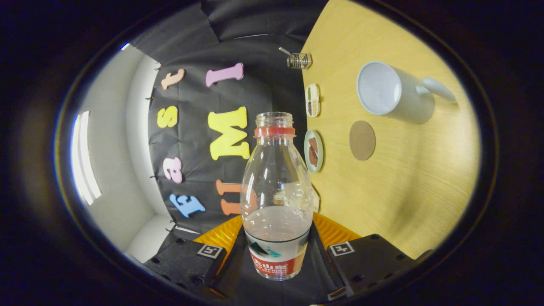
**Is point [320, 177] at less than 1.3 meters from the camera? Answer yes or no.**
Yes

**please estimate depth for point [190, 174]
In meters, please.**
Estimated at 0.934 meters.

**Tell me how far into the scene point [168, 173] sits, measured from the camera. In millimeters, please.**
It's 951 millimeters away.

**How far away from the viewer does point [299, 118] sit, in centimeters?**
About 78.6 centimeters.

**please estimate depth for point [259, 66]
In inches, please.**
Roughly 28.3 inches.

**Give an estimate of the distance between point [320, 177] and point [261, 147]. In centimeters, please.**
Roughly 66.9 centimeters.

